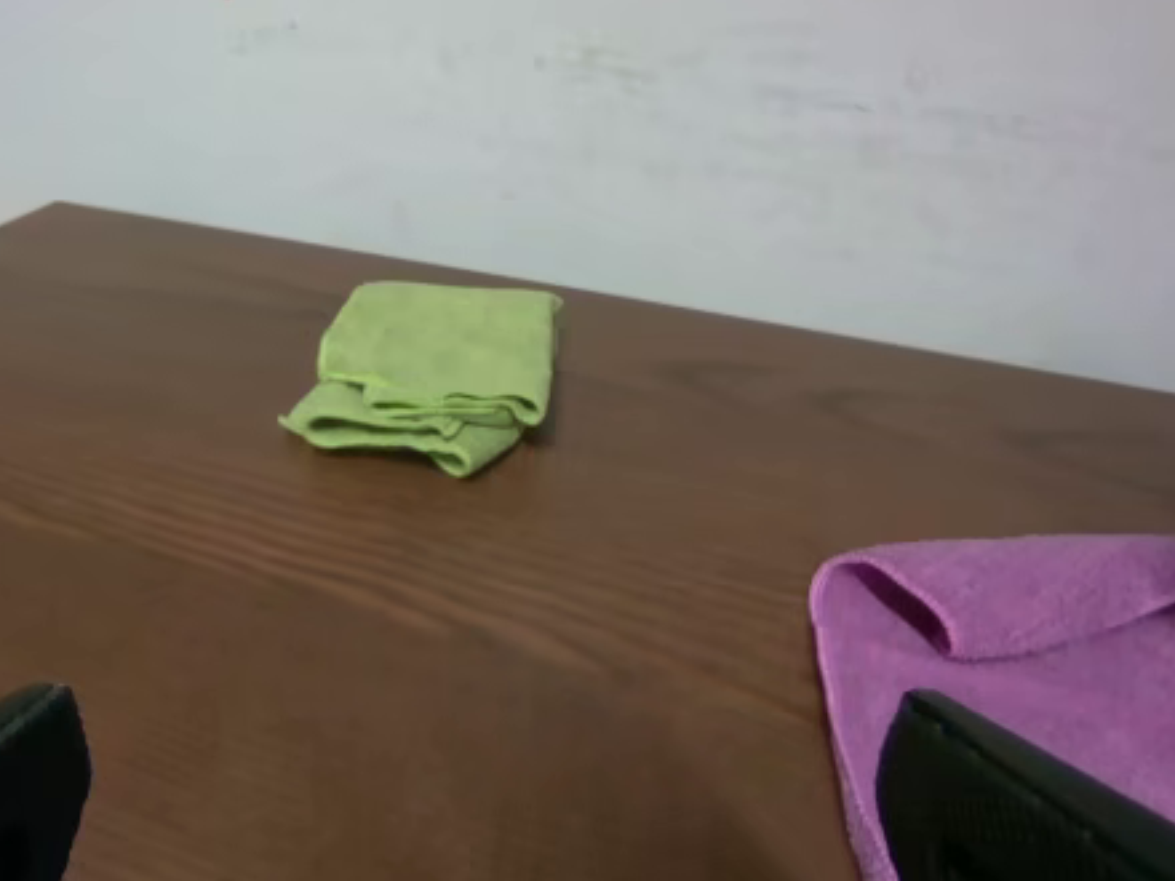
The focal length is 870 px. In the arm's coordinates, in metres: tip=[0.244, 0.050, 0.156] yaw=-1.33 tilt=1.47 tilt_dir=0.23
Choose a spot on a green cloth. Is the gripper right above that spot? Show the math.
Green cloth: pixel (436, 353)
Spot straight below the gripper: below the picture
Gap right in the picture ≈ -0.012 m
Gap up in the picture ≈ 0.339 m
Picture right, in the arm's axes = (cos(yaw), sin(yaw)) = (cos(-1.33), sin(-1.33)) = (0.238, -0.971)
Picture up, in the arm's axes = (-sin(yaw), cos(yaw)) = (0.971, 0.238)
Move = gap right × picture right + gap up × picture up = -0.012 × (0.238, -0.971) + 0.339 × (0.971, 0.238) = (0.326, 0.092) m
Goal = tip + move = (0.244, 0.050) + (0.326, 0.092) = (0.570, 0.142) m
Distance to move = √(0.326² + 0.092²) = 0.339 m
Lined up (within 0.02 m)? 0.339 ≥ 0.02, so no
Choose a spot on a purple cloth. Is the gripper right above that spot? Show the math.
Purple cloth: pixel (1130, 647)
Spot straight below the gripper: below the picture
Gap right in the picture ≈ 0.280 m
Gap up in the picture ≈ 0.188 m
Picture right, in the arm's axes = (cos(yaw), sin(yaw)) = (cos(-1.33), sin(-1.33)) = (0.238, -0.971)
Picture up, in the arm's axes = (-sin(yaw), cos(yaw)) = (0.971, 0.238)
Move = gap right × picture right + gap up × picture up = 0.280 × (0.238, -0.971) + 0.188 × (0.971, 0.238) = (0.249, -0.227) m
Goal = tip + move = (0.244, 0.050) + (0.249, -0.227) = (0.493, -0.177) m
Distance to move = √(0.249² + (-0.227)²) = 0.337 m
Lined up (within 0.02 m)? 0.337 ≥ 0.02, so no
